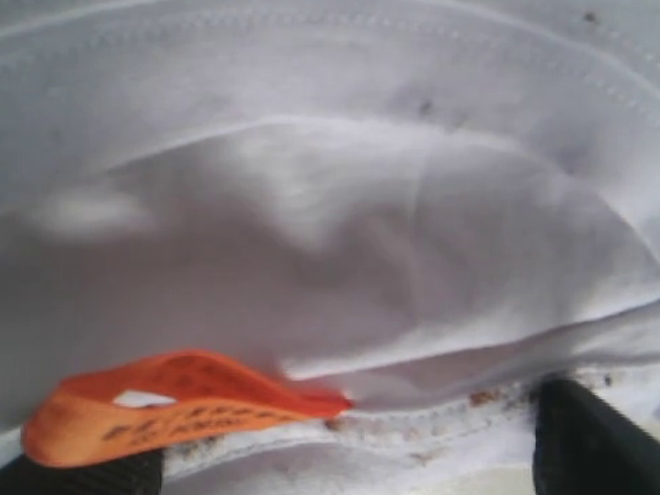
- the spot at (x=330, y=308) camera distance (centimetres): 12
- the spot at (x=304, y=89) distance to camera (centimetres): 10
- 3D distance between the spot at (x=350, y=149) and the spot at (x=361, y=439) (centimetres): 6
- depth to the spot at (x=536, y=378) (centimetres): 13
- the spot at (x=469, y=32) → the spot at (x=304, y=89) length (centimetres): 3
- measured depth of the spot at (x=350, y=149) (centimetres): 11
- the spot at (x=361, y=439) depth (from camera) (centimetres): 13
